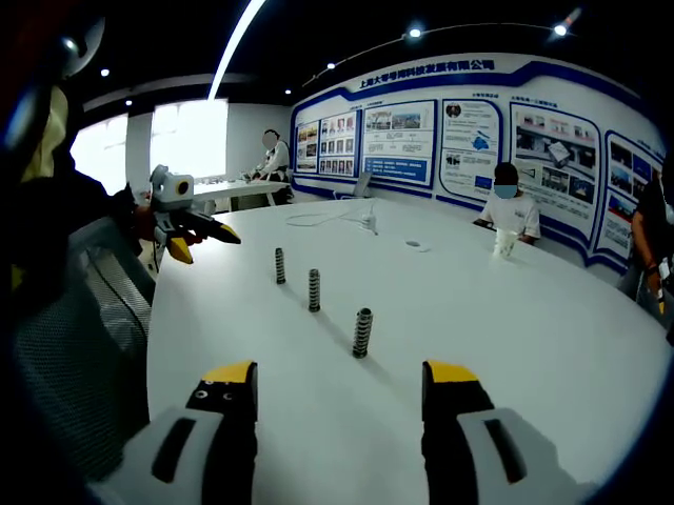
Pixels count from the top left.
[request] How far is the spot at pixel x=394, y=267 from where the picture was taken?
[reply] 43.5 centimetres
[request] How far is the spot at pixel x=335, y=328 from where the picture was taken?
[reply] 26.3 centimetres
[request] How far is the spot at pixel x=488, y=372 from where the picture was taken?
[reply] 18.5 centimetres
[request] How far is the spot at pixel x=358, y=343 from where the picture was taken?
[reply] 21.3 centimetres
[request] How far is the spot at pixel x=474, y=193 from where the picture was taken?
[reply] 186.3 centimetres
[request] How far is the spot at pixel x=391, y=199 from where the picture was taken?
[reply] 277.4 centimetres
